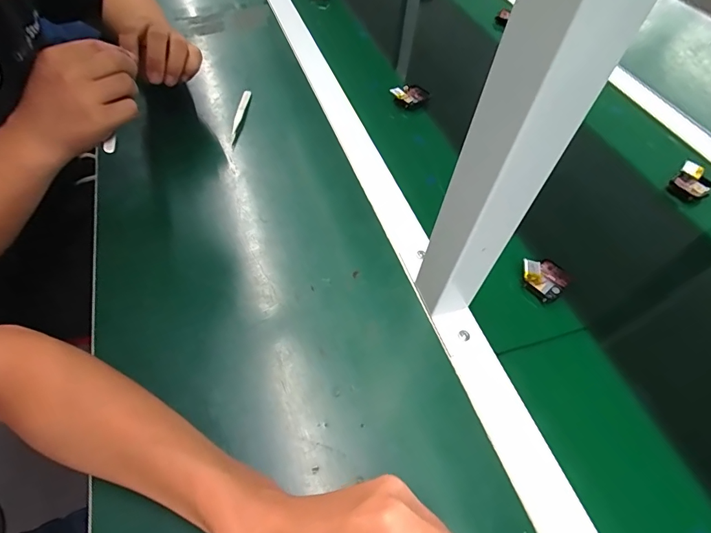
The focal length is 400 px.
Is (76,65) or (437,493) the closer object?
(437,493)

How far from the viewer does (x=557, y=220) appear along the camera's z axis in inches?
27.18

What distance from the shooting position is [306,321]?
0.371 meters

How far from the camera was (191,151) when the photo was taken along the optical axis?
49.5 centimetres

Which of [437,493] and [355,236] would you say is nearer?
[437,493]

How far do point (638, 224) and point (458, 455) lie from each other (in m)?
0.494

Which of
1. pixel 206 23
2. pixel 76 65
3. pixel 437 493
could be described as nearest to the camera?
pixel 437 493

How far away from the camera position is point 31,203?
0.381 metres

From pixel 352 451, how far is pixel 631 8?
30.9 centimetres

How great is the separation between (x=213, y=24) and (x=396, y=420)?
68.3 cm

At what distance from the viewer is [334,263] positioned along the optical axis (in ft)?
1.343

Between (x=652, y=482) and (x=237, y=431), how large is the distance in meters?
0.316

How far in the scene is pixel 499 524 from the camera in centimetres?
29.3

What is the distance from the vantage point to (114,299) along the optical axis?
0.372 meters

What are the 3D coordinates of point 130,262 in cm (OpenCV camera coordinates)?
(-23.2, -0.4, 40.1)

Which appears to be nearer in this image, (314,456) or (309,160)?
(314,456)

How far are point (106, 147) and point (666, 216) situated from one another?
28.00 inches

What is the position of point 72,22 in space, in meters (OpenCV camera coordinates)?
(-0.404, -0.348, 0.549)

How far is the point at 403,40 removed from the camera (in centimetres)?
114.1

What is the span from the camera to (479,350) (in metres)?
0.367

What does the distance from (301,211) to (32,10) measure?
431 millimetres

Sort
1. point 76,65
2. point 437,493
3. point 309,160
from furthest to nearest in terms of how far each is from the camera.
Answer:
point 309,160 > point 76,65 > point 437,493

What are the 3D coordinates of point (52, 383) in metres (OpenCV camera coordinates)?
(-0.212, 0.082, 0.268)
